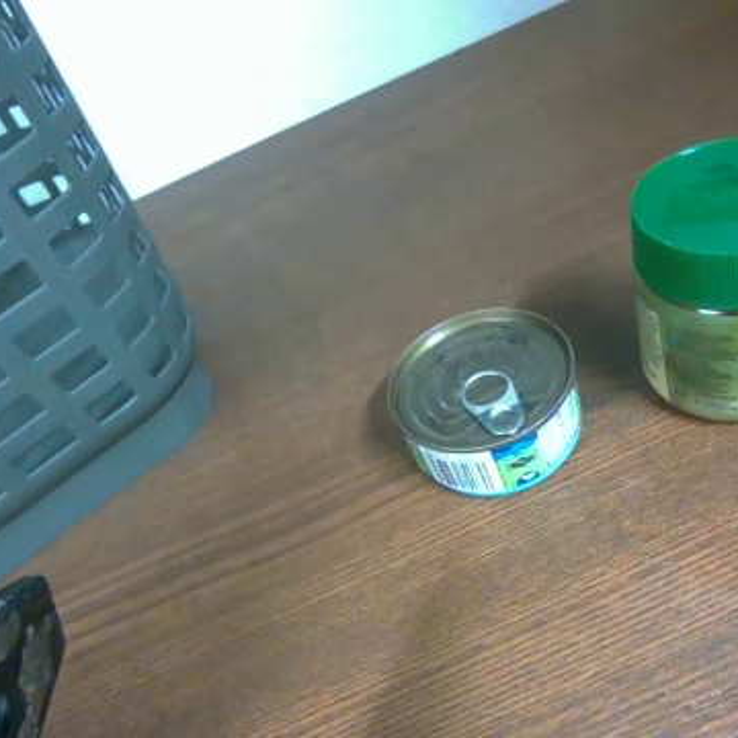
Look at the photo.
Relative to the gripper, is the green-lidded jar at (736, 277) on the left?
No
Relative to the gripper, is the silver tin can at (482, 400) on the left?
No
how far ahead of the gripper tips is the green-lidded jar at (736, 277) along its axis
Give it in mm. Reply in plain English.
Projected onto the approach axis, the distance from the fingertips to the green-lidded jar at (736, 277) comes to 135 millimeters.
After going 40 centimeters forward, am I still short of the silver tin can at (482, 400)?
No
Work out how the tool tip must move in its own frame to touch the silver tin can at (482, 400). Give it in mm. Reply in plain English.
In the end effector's own frame, reaching the silver tin can at (482, 400) takes a move of 27 millimeters right, 50 millimeters down and 161 millimeters forward.
